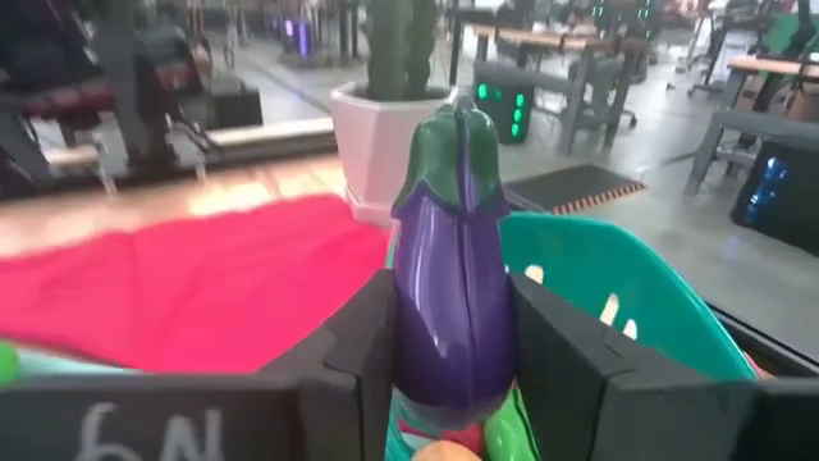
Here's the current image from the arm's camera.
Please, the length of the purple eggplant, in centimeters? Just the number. 7.7
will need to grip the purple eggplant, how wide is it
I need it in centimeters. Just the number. 2.6
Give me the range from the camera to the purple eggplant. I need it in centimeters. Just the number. 9.4
